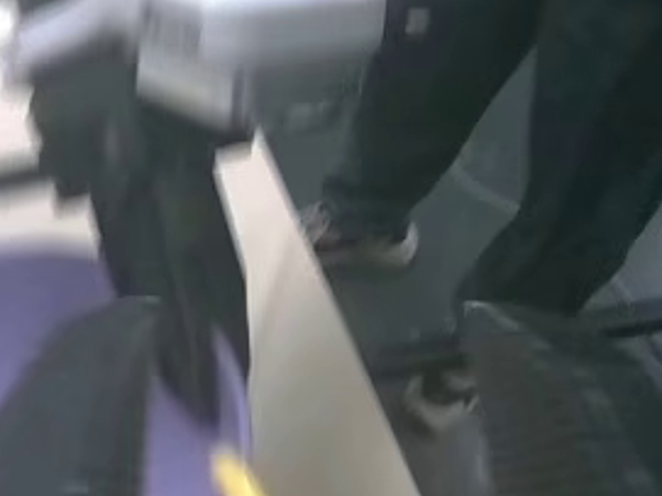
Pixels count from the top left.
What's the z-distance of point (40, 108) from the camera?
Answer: It's roughly 24.8 cm from the lens.
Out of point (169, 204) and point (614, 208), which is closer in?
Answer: I'd say point (169, 204).
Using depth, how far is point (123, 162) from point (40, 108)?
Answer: Around 2.9 cm.
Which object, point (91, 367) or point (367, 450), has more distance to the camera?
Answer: Point (367, 450), by depth.
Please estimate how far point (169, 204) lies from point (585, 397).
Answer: Around 18.1 cm, point to point.
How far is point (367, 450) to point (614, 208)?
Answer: Somewhere around 66.6 cm.
